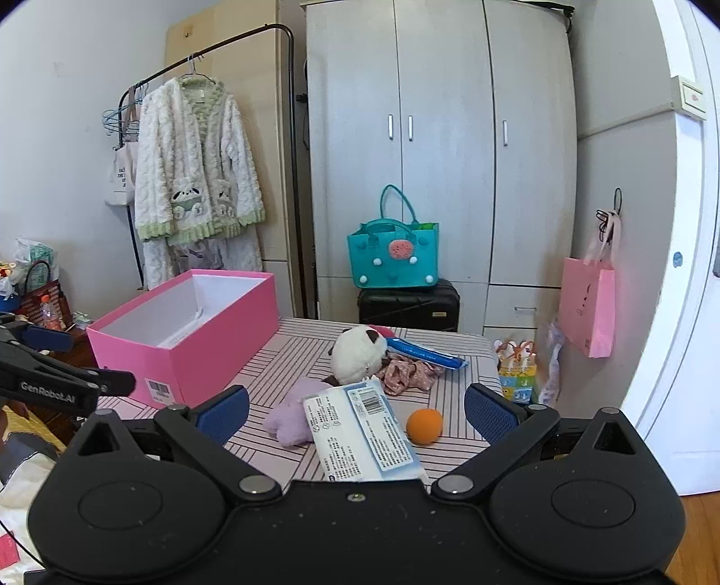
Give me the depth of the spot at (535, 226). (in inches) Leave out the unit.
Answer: 44.3
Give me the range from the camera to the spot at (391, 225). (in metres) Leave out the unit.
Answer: 1.084
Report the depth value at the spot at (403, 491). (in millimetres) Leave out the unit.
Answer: 56
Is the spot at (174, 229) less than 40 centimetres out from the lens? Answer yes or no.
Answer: No
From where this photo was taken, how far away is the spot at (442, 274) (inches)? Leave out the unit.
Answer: 50.4
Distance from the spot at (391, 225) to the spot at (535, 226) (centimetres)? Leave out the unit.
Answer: 57.5
